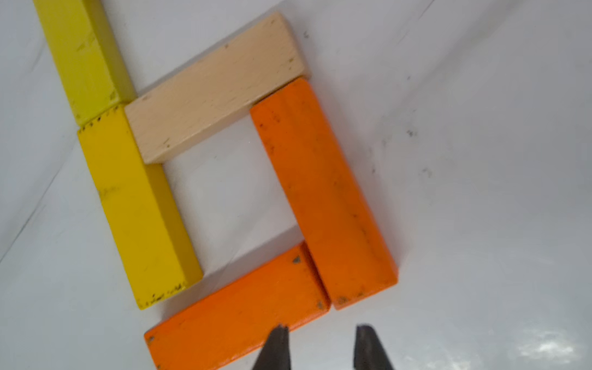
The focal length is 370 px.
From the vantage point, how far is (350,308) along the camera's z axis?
0.169 meters

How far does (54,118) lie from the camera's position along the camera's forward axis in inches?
8.29

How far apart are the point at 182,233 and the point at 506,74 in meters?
0.161

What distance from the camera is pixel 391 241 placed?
0.528ft

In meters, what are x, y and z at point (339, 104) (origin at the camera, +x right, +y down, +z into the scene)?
(0.020, -0.035, 0.163)

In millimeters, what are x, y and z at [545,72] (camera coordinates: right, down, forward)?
(101, -42, 138)

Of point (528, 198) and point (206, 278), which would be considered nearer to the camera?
point (528, 198)

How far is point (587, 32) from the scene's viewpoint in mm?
132

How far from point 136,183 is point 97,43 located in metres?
0.068

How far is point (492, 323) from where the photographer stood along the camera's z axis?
0.152 meters

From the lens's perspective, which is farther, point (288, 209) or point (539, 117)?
point (288, 209)

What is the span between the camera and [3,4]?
217 mm

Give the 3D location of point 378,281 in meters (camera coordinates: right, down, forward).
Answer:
(0.033, 0.035, 0.150)

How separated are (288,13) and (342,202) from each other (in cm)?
8.7

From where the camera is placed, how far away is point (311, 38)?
16.5 centimetres

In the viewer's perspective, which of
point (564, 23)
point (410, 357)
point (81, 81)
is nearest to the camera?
point (564, 23)

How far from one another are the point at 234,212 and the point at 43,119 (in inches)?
4.92

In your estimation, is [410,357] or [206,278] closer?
[410,357]

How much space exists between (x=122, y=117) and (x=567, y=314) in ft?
0.686

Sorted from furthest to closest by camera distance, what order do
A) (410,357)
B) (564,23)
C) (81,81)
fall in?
(81,81) > (410,357) > (564,23)

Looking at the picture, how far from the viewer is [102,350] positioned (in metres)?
0.210

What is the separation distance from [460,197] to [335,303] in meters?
0.067

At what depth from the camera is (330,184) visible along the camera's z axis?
15.2cm
